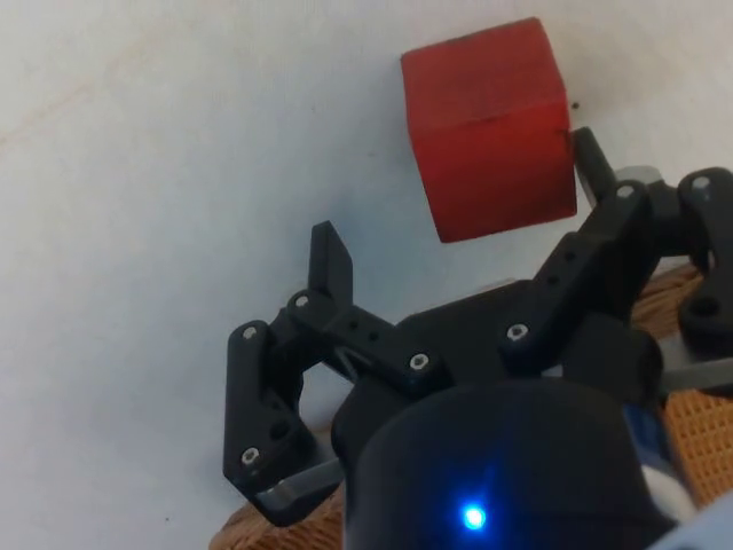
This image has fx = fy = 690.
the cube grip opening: 4.4cm
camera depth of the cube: 19.9cm
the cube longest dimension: 6.7cm
